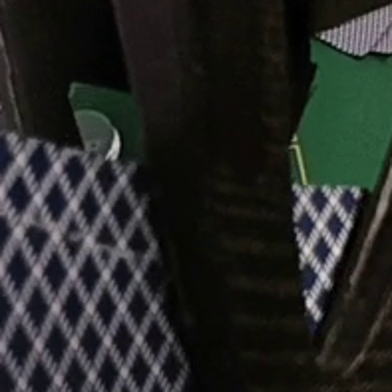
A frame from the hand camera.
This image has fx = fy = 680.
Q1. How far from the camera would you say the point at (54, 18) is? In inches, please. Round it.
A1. 5 inches

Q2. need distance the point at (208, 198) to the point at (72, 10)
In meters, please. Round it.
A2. 0.07 meters

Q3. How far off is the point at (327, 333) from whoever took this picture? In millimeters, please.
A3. 68 millimeters

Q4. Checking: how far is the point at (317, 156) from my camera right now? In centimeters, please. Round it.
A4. 36 centimeters

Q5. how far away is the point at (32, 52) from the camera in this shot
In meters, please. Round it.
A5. 0.11 meters

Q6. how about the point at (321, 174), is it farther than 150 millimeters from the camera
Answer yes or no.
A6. Yes

